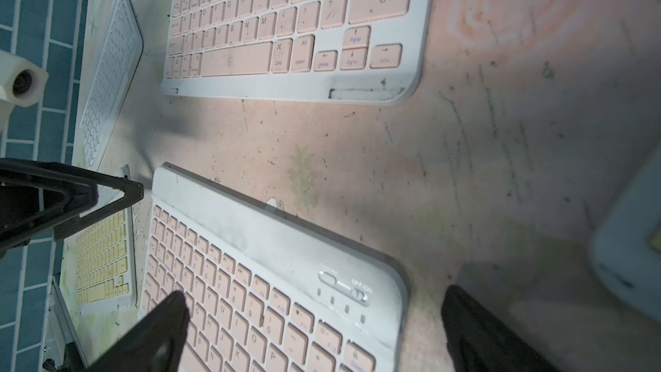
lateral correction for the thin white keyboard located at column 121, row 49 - Left.
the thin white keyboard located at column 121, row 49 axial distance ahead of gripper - 30.7 centimetres.
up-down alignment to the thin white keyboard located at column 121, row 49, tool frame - 4.4 centimetres up.
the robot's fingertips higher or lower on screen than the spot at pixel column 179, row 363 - Higher.
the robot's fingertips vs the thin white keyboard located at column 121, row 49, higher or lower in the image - Lower.
